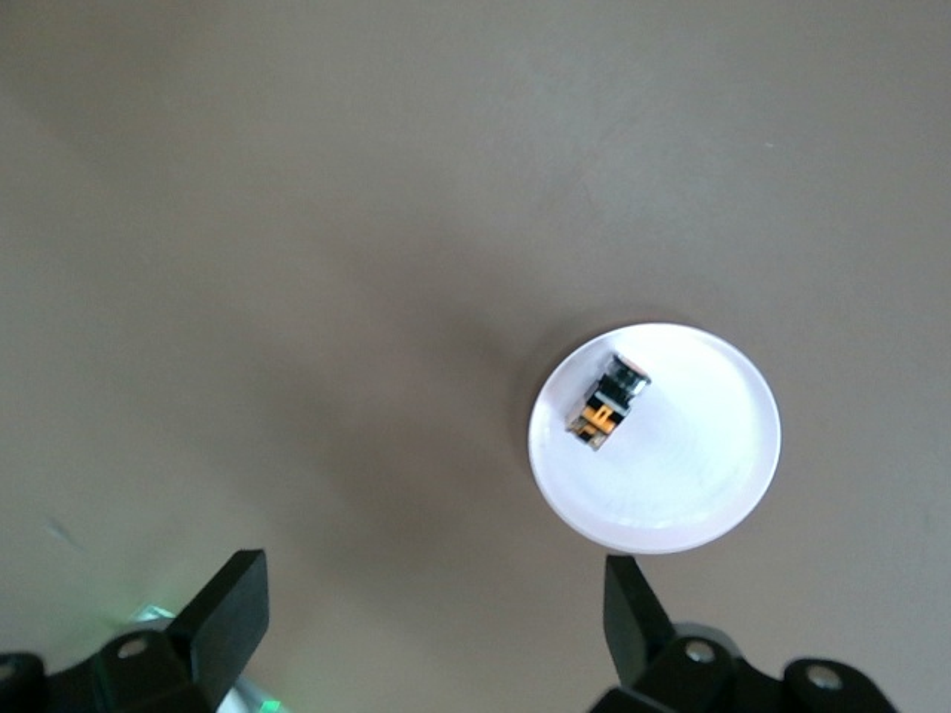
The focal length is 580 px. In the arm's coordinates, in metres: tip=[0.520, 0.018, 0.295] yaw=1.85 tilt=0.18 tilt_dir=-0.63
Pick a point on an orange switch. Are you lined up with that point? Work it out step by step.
Orange switch: pixel (609, 403)
Spot straight below the gripper: (516, 349)
Gap right in the image ≈ 0.070 m
Gap up in the image ≈ -0.029 m
Image right, in the arm's axes = (cos(yaw), sin(yaw)) = (cos(1.85), sin(1.85)) = (-0.276, 0.961)
Image up, in the arm's axes = (-sin(yaw), cos(yaw)) = (-0.961, -0.276)
Move = gap right · image right + gap up · image up = 0.070 · (-0.276, 0.961) + (-0.029) · (-0.961, -0.276) = (0.009, 0.075) m
Goal = tip + move = (0.520, 0.018) + (0.009, 0.075) = (0.529, 0.093) m
Length of the move = √(0.009² + 0.075²) = 0.076 m
Lined up (within 0.02 m)? 0.076 ≥ 0.02, so no
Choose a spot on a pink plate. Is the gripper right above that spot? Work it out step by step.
Pink plate: pixel (691, 476)
Spot straight below the gripper: (516, 349)
Gap right in the image ≈ 0.139 m
Gap up in the image ≈ -0.098 m
Image right, in the arm's axes = (cos(yaw), sin(yaw)) = (cos(1.85), sin(1.85)) = (-0.276, 0.961)
Image up, in the arm's axes = (-sin(yaw), cos(yaw)) = (-0.961, -0.276)
Move = gap right · image right + gap up · image up = 0.139 · (-0.276, 0.961) + (-0.098) · (-0.961, -0.276) = (0.056, 0.161) m
Goal = tip + move = (0.520, 0.018) + (0.056, 0.161) = (0.576, 0.179) m
Length of the move = √(0.056² + 0.161²) = 0.170 m
Lined up (within 0.02 m)? 0.170 ≥ 0.02, so no
